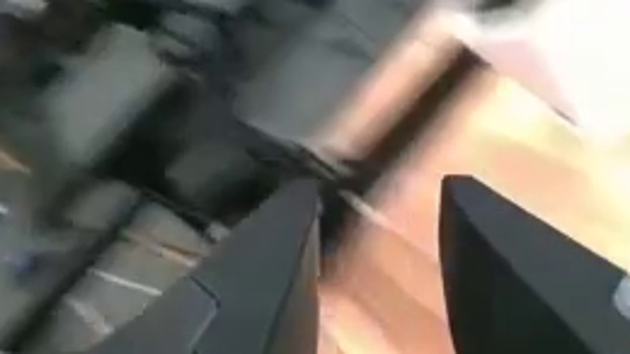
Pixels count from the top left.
Measured from the camera, the surface at <238, 255> is 0.079 meters away.
The surface at <340, 71> sits 3.399 meters from the camera.
The distance of the surface at <238, 255> from the surface at <582, 163> is about 0.548 meters.
A straight line from the surface at <340, 71> to the surface at <442, 32> would be 2.532 meters long.
Measured from the camera, the surface at <364, 98> is 0.926 meters away.
The scene depth at the surface at <582, 163> is 0.587 meters.
Comparing the surface at <442, 32> and the surface at <15, 333>, the more distant object is the surface at <15, 333>.
